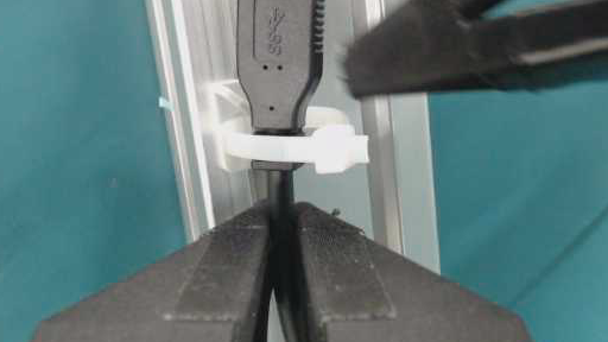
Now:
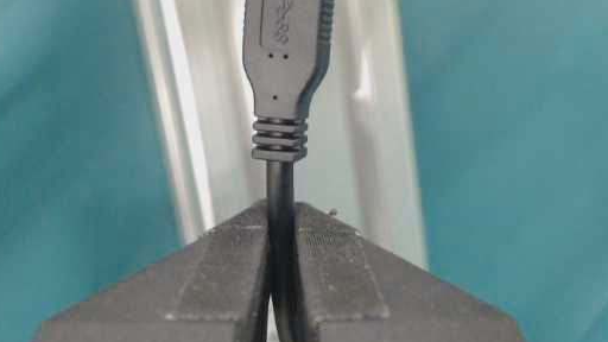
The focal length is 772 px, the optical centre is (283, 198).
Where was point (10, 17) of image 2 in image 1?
out of view
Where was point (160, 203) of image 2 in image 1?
[131, 10]
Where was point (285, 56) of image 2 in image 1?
moved
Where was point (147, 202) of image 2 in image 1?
[116, 7]
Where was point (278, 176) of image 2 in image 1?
moved
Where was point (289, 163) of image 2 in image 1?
moved
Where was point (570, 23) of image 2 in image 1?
out of view
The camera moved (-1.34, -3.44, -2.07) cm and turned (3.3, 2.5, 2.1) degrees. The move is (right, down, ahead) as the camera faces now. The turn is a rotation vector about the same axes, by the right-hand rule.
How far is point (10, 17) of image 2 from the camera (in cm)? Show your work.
Match in image 1: out of view, so can't triangulate
Depth by eye ≈ 18.7 cm
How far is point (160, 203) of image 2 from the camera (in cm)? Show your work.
Match in image 1: (131, 10)
Lens distortion: small
With the camera's turn undone = (131, 10) rotated by (-3.3, -2.5, -2.1) degrees = (92, 61)
Disparity in y = 61 - 203 = -142 px
Pixels from centre = 61 - 198 = -137 px
Depth = (focal length · move down - pixels from centre · move ahead) / disparity = (772 · (-3.44) - (-137) · (-2.07)) / (-142) = (-2655.68 - 283.59) / (-142) = -2939.27 / (-142) = 20.7 cm
